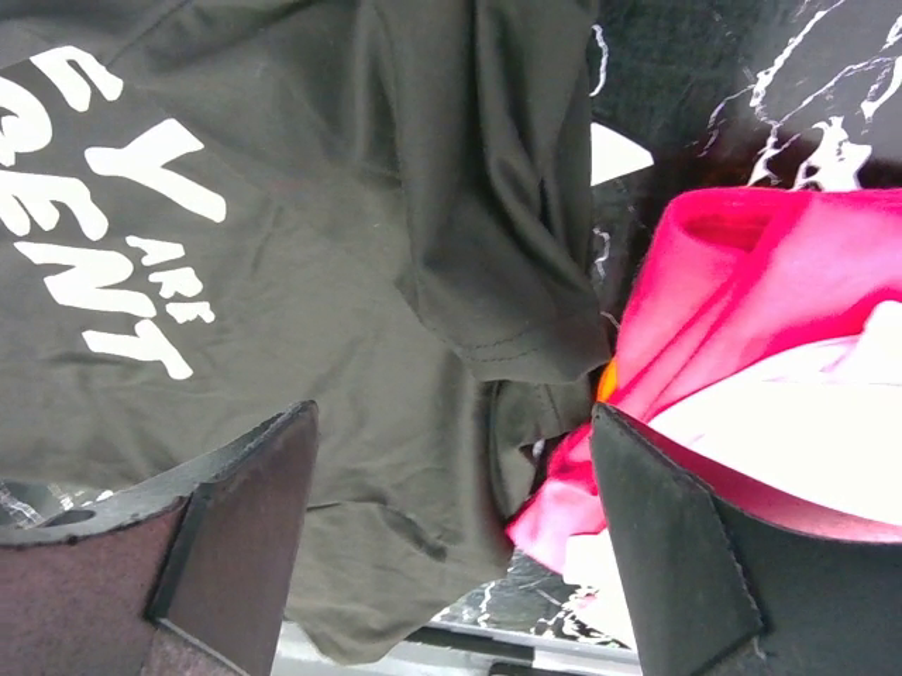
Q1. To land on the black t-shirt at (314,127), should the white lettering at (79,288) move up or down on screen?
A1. up

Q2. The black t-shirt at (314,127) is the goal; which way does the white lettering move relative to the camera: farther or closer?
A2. closer

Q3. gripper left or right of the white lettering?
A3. right

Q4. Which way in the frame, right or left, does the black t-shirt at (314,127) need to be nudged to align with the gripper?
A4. right

